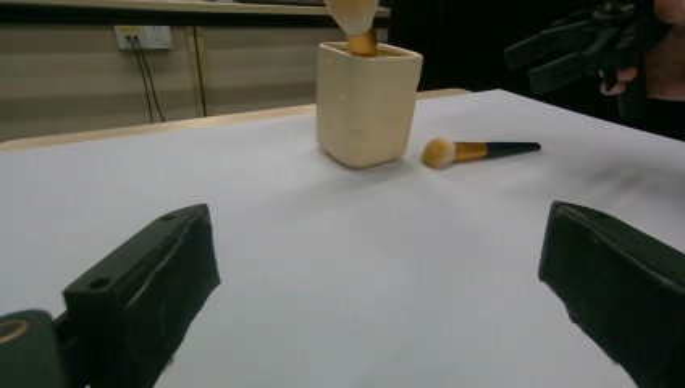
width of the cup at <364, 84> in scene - 4 inches
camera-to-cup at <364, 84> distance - 12 inches
